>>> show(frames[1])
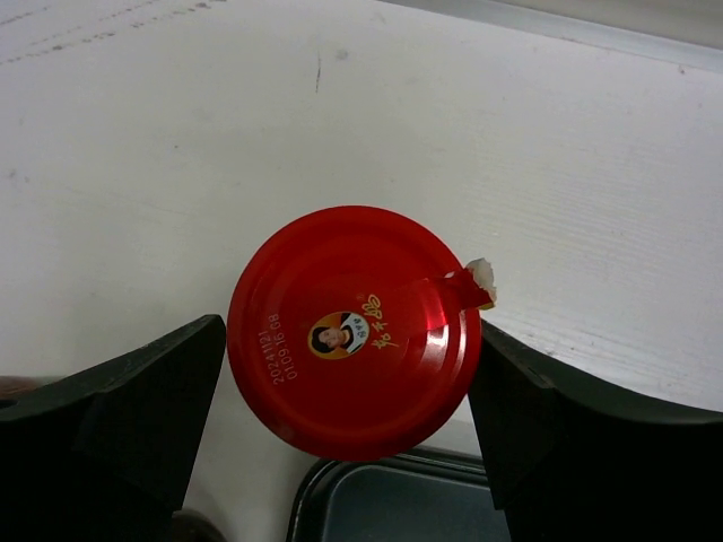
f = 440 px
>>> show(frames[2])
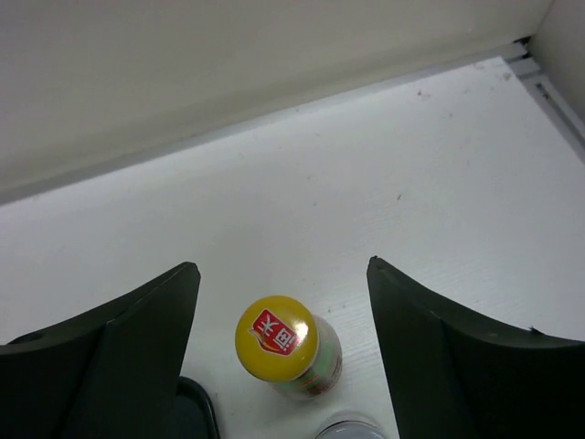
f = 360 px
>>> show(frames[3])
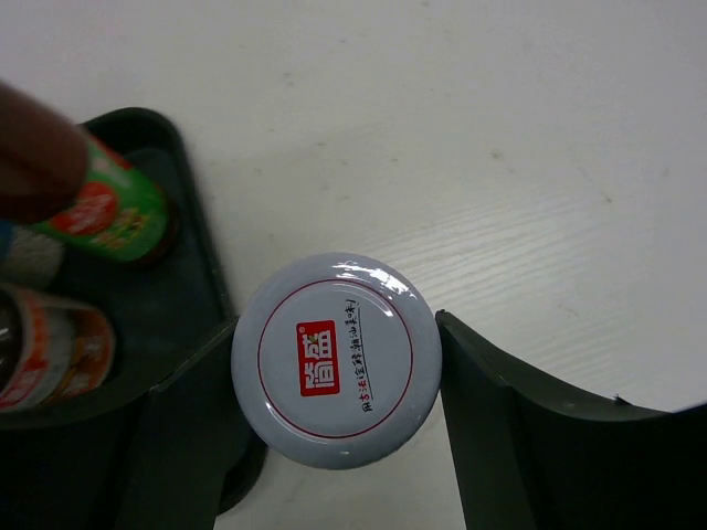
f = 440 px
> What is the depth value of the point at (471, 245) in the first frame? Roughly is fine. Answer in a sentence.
The camera is 0.26 meters from the point at (471, 245) in the first frame.
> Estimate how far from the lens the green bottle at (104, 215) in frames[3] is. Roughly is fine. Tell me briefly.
About 0.21 meters from the camera.
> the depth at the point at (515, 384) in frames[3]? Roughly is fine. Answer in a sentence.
It's about 0.08 meters away.
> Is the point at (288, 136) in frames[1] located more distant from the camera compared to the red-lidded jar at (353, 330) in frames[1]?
Yes
